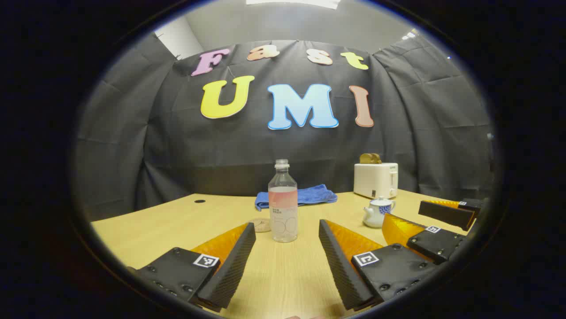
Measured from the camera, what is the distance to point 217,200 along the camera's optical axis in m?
0.663

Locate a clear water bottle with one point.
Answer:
(283, 204)

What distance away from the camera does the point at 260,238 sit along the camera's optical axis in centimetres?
31.6

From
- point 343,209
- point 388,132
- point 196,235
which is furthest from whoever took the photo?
point 388,132

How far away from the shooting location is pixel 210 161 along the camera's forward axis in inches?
29.08

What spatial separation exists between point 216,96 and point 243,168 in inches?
22.31

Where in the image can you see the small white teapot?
(376, 212)

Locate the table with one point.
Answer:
(283, 274)

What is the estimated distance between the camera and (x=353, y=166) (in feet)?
2.444

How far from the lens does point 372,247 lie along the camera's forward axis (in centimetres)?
7.4

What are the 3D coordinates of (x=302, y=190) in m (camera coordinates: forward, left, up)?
(0.722, -0.105, -0.164)

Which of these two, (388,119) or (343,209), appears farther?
(388,119)

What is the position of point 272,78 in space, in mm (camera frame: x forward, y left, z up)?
(775, 68, 629)

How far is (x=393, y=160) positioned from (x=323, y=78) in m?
0.779

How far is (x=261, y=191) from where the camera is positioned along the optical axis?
751 millimetres

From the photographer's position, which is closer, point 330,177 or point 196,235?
point 196,235

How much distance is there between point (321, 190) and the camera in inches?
26.41

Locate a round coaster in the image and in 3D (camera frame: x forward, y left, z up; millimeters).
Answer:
(261, 224), at (391, 64, -215)

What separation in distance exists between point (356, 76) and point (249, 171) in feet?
3.547

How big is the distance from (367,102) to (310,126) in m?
0.492

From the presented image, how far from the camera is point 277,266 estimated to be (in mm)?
198
